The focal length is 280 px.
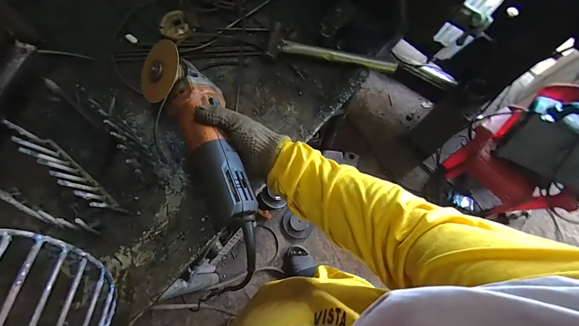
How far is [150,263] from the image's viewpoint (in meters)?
0.402

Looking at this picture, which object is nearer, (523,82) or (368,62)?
(368,62)

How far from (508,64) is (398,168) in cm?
63.8

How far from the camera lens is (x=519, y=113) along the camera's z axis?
1.120 m

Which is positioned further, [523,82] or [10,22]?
[523,82]

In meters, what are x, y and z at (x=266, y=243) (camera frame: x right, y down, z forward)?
(-0.107, 0.369, 1.266)

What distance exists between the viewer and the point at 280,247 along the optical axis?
4.151 ft

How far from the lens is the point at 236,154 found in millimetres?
373

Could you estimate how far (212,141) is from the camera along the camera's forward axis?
0.363m

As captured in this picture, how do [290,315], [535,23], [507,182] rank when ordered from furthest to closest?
[507,182], [535,23], [290,315]

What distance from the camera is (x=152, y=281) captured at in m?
0.395

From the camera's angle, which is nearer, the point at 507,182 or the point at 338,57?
the point at 338,57

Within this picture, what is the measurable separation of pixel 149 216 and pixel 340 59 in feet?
1.369

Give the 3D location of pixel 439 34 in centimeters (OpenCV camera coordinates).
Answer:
(61.1, -52.3, 112.7)

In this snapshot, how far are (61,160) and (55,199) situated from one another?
0.100 m

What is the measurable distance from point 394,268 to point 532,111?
114.0cm

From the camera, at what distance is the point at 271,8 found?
58.2cm

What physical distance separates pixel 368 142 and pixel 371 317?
4.593 feet

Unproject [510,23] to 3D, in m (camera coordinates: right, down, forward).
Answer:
(0.745, -0.471, 0.932)

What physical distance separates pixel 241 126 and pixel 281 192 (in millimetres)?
105

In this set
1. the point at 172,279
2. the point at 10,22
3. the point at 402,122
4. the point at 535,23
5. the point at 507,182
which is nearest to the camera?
the point at 172,279

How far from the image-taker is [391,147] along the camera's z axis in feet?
4.834

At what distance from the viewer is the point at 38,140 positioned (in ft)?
1.264
